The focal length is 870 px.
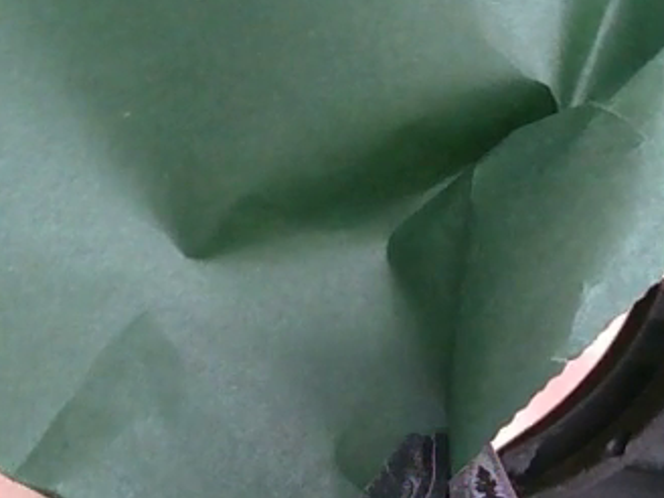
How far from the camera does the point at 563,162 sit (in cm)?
14.0

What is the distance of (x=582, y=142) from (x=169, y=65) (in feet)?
0.246

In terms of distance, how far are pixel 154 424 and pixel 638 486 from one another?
0.373ft

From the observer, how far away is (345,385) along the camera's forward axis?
0.157 metres

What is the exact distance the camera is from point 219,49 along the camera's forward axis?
16.2cm

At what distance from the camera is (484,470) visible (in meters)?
0.118

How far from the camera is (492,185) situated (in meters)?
0.149

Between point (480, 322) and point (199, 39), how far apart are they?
7.2 centimetres

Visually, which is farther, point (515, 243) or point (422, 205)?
point (422, 205)

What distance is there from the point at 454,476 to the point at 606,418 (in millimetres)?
121

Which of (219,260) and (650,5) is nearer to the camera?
(650,5)

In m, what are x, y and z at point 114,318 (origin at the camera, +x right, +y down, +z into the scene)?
(-0.040, 0.013, 0.173)

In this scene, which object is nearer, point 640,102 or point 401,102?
point 640,102

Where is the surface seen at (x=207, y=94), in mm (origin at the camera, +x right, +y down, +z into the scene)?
(-21, -27, 164)

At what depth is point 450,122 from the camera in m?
0.155

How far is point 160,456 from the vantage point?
16.9 cm

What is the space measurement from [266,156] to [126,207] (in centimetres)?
2.9

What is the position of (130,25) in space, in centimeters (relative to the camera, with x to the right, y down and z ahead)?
(-3.4, -3.9, 16.6)

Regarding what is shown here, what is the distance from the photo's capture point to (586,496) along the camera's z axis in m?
0.204

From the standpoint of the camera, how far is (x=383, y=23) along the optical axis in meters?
0.155
